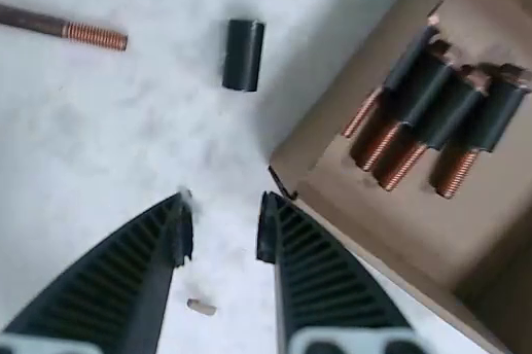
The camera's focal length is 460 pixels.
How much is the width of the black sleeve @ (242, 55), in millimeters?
Measured across, the black sleeve @ (242, 55) comes to 17 mm.

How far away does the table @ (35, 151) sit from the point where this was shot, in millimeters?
From the viewpoint of this photo, the table @ (35, 151) is 232 mm away.

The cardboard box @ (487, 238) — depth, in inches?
The range from the camera to the cardboard box @ (487, 238) is 9.9 in.

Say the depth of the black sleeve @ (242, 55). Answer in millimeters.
Measured from the camera, the black sleeve @ (242, 55) is 214 mm away.

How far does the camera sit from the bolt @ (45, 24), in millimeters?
The range from the camera to the bolt @ (45, 24) is 210 mm.

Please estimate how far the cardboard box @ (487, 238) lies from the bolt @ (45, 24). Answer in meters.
Measured point to point, the cardboard box @ (487, 238) and the bolt @ (45, 24) are 0.250 m apart.

